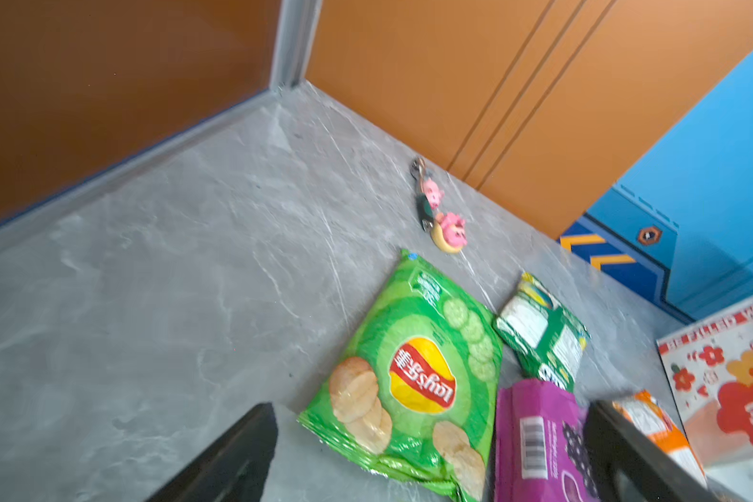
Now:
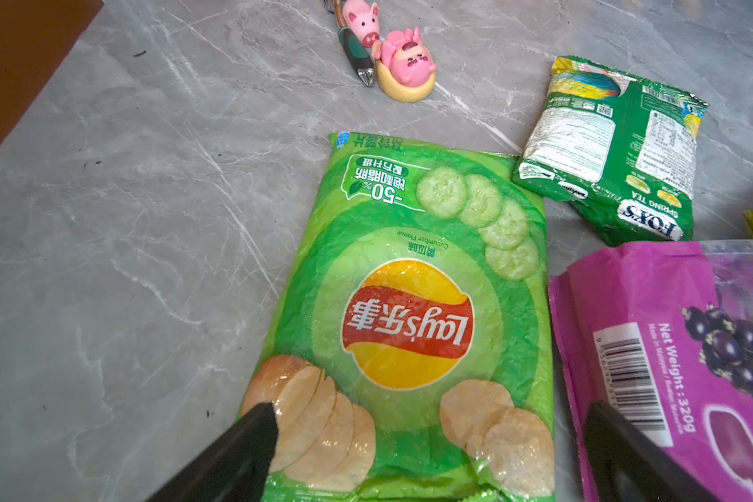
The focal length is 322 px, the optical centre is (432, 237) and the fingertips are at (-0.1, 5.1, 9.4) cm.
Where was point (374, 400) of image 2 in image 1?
[395, 410]
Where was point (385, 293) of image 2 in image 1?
[414, 353]
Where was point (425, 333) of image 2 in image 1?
[428, 386]
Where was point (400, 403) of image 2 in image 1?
[409, 417]
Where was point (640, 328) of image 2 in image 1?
[544, 421]
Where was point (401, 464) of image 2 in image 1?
[402, 453]
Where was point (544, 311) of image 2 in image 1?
[493, 405]
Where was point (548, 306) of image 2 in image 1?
[496, 403]
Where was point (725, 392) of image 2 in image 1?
[572, 469]
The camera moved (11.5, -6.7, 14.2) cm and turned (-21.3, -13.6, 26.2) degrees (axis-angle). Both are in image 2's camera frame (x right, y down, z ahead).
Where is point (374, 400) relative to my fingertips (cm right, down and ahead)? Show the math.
Same point in image 1: (395, 410)
Lens distortion: small
With the camera's turn undone = (395, 410) rotated by (21.3, 13.6, -26.2) degrees = (517, 264)
Parallax in x = 517 - 374 = 143 px
Pixels from centre = 517 - 432 = 85 px
Depth = (focal length * move right - pixels from centre * move ahead) / parallax = (322 * 11.5 - 85 * 14.2) / 143 = (3703 - 1207) / 143 = 2496 / 143 = 17.5 cm
Right of the camera: about -3.1 cm
Down from the camera: about 8.3 cm
Offset = (right, down, depth) - fingertips = (-3.1, 8.3, 17.5) - (-0.1, 5.1, 9.4) = (-3.0, 3.2, 8.1) cm
Is that point where the fingertips would close? no
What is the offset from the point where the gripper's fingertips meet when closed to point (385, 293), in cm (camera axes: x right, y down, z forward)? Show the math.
Same point in image 1: (414, 353)
Lens distortion: small
With the camera's turn undone = (414, 353) rotated by (21.3, 13.6, -26.2) degrees = (513, 212)
Parallax in x = 513 - 385 = 128 px
Pixels from centre = 513 - 432 = 81 px
Depth = (focal length * move right - pixels from centre * move ahead) / parallax = (322 * 11.5 - 81 * 14.2) / 128 = (3703 - 1150.2) / 128 = 2552.8 / 128 = 19.9 cm
Right of the camera: about -2.9 cm
Down from the camera: about 3.2 cm
Offset = (right, down, depth) - fingertips = (-2.9, 3.2, 19.9) - (-0.1, 5.1, 9.4) = (-2.8, -1.9, 10.5) cm
Is that point where the fingertips would close? no
